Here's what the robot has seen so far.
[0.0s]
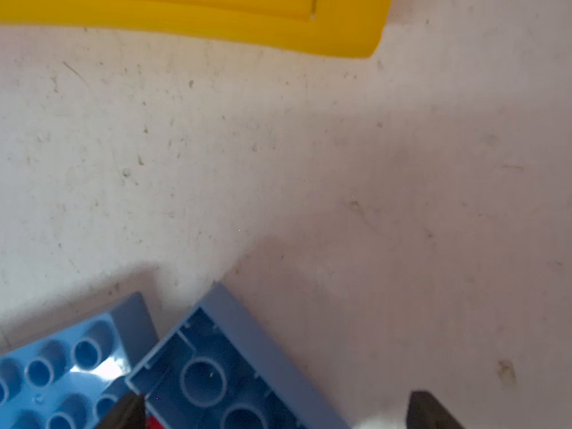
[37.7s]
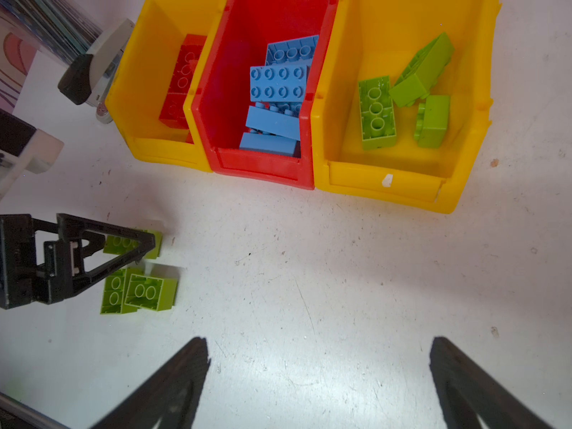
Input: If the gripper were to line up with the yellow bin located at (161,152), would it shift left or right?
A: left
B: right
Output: A: left
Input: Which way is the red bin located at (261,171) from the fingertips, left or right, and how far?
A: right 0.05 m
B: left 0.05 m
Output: B: left 0.05 m
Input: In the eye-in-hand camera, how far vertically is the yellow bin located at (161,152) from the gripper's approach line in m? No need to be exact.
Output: Up 0.02 m.
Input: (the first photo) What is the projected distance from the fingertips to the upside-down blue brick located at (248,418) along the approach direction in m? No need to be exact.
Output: 0.01 m.
